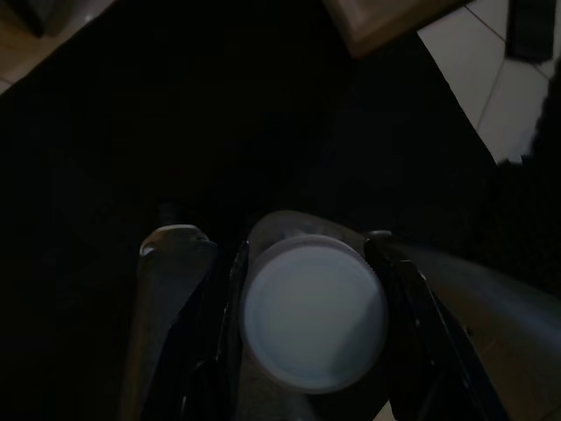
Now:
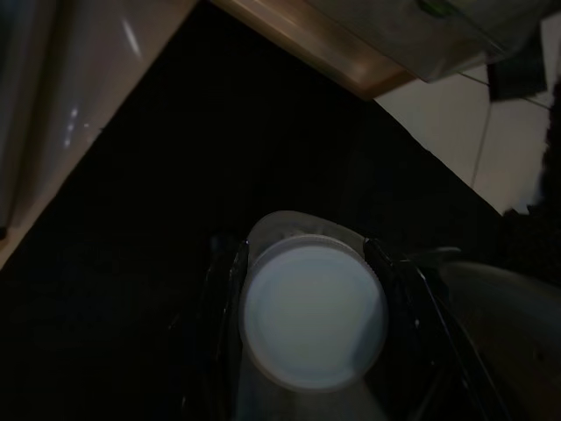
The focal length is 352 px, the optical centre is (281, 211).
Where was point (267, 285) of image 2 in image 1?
moved
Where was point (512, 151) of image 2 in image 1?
[514, 108]
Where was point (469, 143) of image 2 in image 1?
[479, 89]
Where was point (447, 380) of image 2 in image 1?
on the gripper
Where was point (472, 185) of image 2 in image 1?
[476, 129]
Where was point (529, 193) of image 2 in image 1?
[523, 151]
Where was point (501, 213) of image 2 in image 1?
[497, 163]
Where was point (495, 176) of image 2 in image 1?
[497, 126]
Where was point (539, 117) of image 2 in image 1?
[541, 87]
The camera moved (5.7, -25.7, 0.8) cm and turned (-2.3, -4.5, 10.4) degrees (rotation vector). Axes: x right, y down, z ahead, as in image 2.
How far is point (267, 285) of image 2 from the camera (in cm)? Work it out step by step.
In image 1: it moved, so can't triangulate
Estimated depth: about 8.2 cm
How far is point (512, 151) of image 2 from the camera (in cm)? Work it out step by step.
In image 1: (514, 108)
Lens distortion: small
Without the rotation = (514, 108) rotated by (2.3, 4.5, -10.4) degrees = (534, 40)
Parallax in y = 40 - 151 = -111 px
Pixels from centre = 40 - 211 = -171 px
Depth = (focal length * move down - pixels from centre * move ahead) / parallax = (352 * (-25.7) - (-171) * 0.8) / (-111) = (-9046.4 - (-136.8)) / (-111) = -8909.6 / (-111) = 80.3 cm
